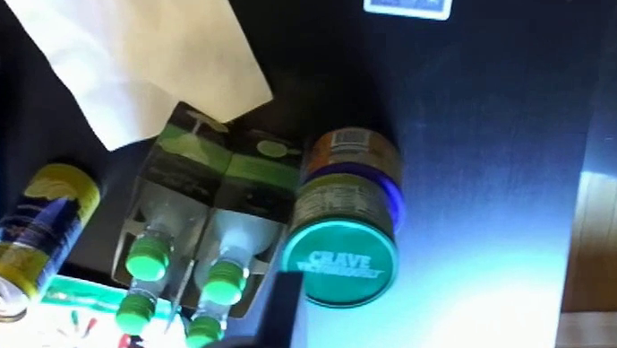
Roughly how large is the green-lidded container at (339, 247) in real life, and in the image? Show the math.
Actual span ~ 9.8 cm
Edges: (340, 174), (340, 307)
Apparent span = 307 - 174 = 133 px
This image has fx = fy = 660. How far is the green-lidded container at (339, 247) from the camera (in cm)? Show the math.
Depth = focal length * actual span / apparent span = 660 * 9.8 / 133 = 48.6 cm
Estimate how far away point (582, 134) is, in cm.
53.4
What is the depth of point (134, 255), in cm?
43.1
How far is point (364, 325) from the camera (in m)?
0.691
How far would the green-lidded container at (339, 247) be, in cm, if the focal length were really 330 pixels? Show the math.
Depth = focal length * actual span / apparent span = 330 * 9.8 / 133 = 24.3 cm
